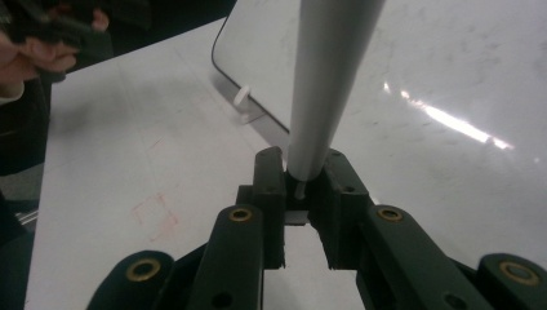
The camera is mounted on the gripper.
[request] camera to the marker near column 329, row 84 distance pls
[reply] About 53 mm
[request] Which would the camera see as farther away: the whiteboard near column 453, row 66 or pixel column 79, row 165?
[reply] Pixel column 79, row 165
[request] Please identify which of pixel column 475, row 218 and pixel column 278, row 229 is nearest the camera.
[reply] Pixel column 278, row 229
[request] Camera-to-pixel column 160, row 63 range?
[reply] About 435 mm
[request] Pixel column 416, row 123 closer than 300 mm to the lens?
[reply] Yes
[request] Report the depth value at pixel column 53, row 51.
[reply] About 272 mm
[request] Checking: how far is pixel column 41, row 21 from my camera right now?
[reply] About 238 mm
